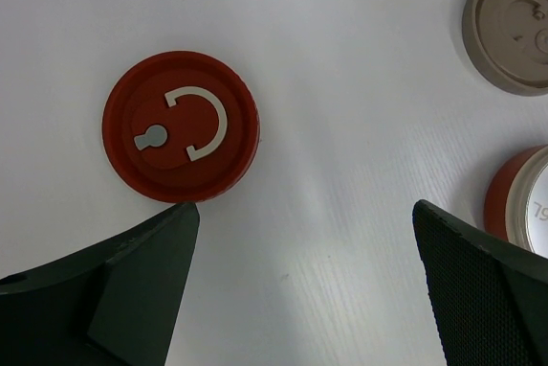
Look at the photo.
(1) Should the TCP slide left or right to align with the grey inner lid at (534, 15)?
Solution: My answer: right.
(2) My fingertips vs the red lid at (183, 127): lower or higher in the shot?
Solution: In the shot, the fingertips appear lower than the red lid at (183, 127).
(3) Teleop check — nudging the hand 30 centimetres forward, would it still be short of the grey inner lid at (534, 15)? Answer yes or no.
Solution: No
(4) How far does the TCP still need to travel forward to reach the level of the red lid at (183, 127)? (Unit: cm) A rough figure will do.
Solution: Close to 12 centimetres.
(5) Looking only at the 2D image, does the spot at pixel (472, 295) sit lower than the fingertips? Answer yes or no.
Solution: Yes.
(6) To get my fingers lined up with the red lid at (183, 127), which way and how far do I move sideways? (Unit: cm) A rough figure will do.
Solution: Maybe 9 centimetres to the left.
